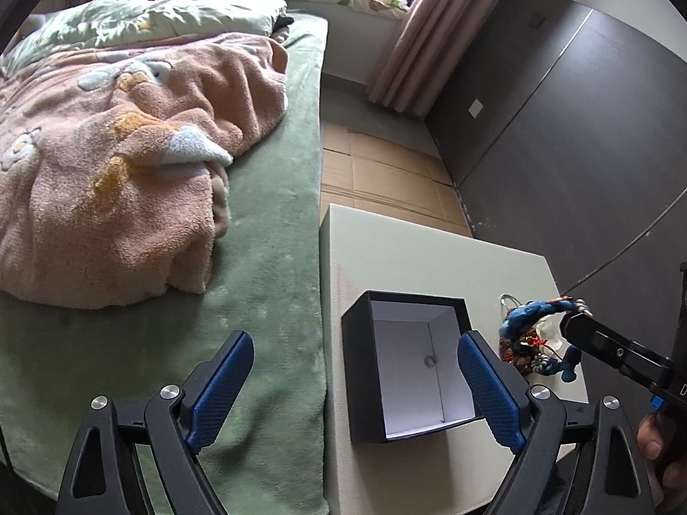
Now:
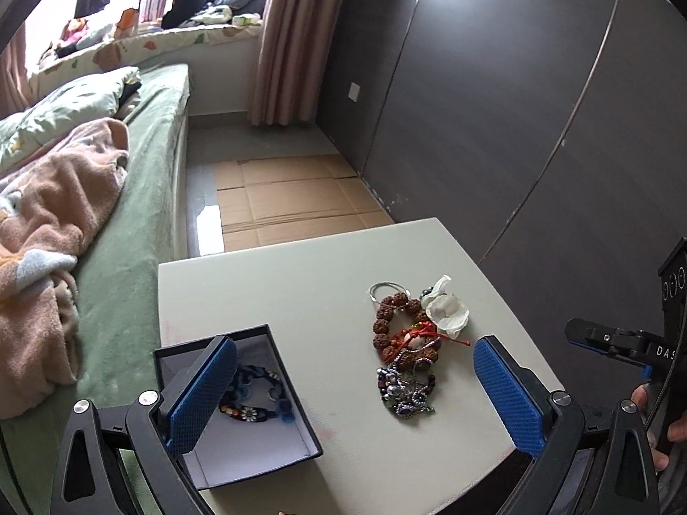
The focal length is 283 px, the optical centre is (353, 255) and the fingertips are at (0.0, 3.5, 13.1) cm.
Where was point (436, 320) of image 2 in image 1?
[541, 338]
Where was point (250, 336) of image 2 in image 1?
[444, 304]
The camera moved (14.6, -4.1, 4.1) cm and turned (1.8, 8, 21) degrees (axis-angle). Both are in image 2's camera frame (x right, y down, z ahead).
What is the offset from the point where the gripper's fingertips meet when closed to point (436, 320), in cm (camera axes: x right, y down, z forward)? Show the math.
Match in image 1: (541, 338)
Lens distortion: too large to triangulate
Estimated depth ≈ 30.5 cm
Right of the camera ≈ 9.3 cm
Down from the camera ≈ 7.4 cm
Offset = (right, down, depth) − fingertips = (9.3, 7.4, 30.5) − (0.0, 3.5, 13.1) = (9.3, 3.9, 17.4) cm
Is that point where the fingertips would close? no
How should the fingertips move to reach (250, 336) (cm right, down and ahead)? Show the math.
Match in image 1: (444, 304)
Lens distortion: too large to triangulate
Estimated depth ≈ 21.2 cm
Right of the camera ≈ -8.4 cm
Down from the camera ≈ 6.6 cm
Offset = (right, down, depth) − fingertips = (-8.4, 6.6, 21.2) − (0.0, 3.5, 13.1) = (-8.4, 3.1, 8.1) cm
Is that point where the fingertips would close? no
